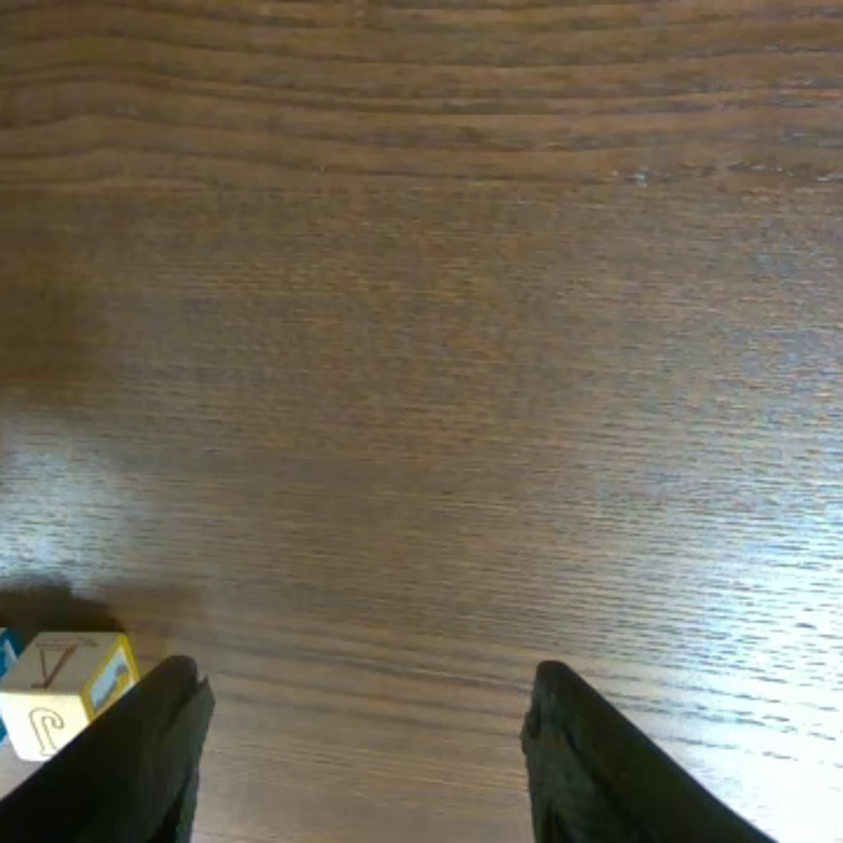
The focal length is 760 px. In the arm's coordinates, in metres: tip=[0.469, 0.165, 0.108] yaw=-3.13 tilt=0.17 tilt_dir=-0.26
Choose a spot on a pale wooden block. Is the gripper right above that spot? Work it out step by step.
Pale wooden block: at (73, 675)
Going straight down, the gripper lands at: (435, 393)
Offset right in the picture ≈ -0.105 m
Offset up in the picture ≈ -0.092 m
Picture right, in the arm's axes = (cos(yaw), sin(yaw)) = (cos(-3.13), sin(-3.13)) = (-1.000, -0.012)
Picture up, in the arm's axes = (-sin(yaw), cos(yaw)) = (0.012, -1.000)
Move = offset right × picture right + offset up × picture up = -0.105 × (-1.000, -0.012) + (-0.092) × (0.012, -1.000) = (0.104, 0.093) m
New position = tip + move = (0.469, 0.165) + (0.104, 0.093) = (0.573, 0.258) m
Length of the move = √(0.104² + 0.093²) = 0.140 m
Lined up (within 0.02 m)? 0.140 ≥ 0.02, so no
